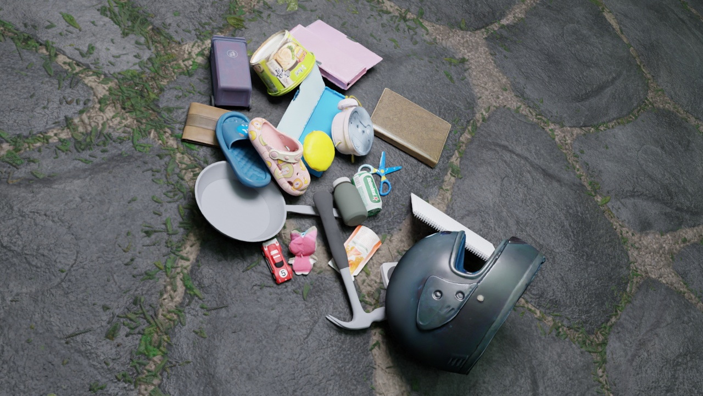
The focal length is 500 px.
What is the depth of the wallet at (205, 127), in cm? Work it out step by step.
Edges: (209, 105), (200, 143)
True span ≈ 9.0 cm
Span in the image = sqrt((209 - 200)^2 + (143 - 105)^2) = 39 px
Depth = focal length * true span / span in the image = 500 * 9.0 / 39 = 115.4 cm
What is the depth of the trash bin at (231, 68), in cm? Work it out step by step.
Edges: (229, 36), (232, 107)
True span ≈ 16.7 cm
Span in the image = sqrt((232 - 229)^2 + (107 - 36)^2) = 71 px
Depth = focal length * true span / span in the image = 500 * 16.7 / 71 = 117.6 cm
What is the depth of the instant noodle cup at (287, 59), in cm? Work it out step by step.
Edges: (307, 49), (267, 92)
True span ≈ 13.9 cm
Span in the image = sqrt((307 - 267)^2 + (92 - 49)^2) = 59 px
Depth = focal length * true span / span in the image = 500 * 13.9 / 59 = 117.8 cm
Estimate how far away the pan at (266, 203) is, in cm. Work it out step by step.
Edges: (207, 166), (317, 215)
True span ≈ 26.3 cm
Span in the image = sqrt((317 - 207)^2 + (215 - 166)^2) = 120 px
Depth = focal length * true span / span in the image = 500 * 26.3 / 120 = 109.6 cm
